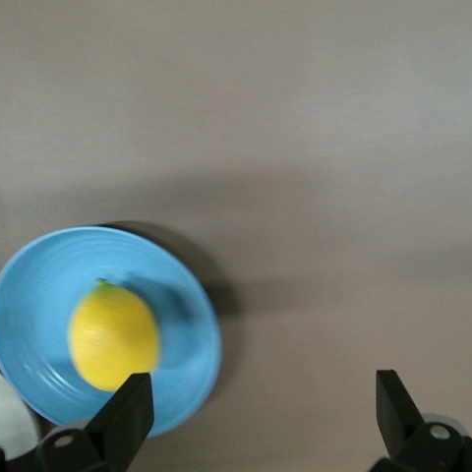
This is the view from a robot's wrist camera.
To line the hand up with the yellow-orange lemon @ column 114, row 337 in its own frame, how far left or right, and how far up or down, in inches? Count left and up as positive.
(+4.8, -1.2)
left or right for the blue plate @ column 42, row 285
left
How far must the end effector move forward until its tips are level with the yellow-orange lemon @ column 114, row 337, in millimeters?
122
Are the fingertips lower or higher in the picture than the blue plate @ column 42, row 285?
lower
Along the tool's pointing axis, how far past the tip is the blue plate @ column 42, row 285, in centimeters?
17.0
